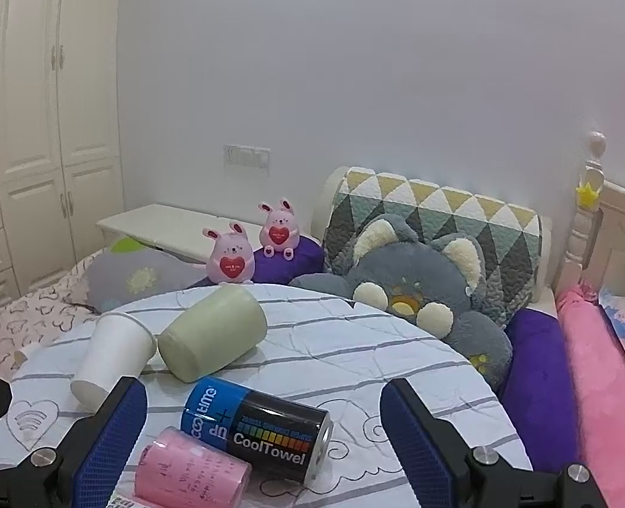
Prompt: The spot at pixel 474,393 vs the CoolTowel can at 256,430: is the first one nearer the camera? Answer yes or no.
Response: no

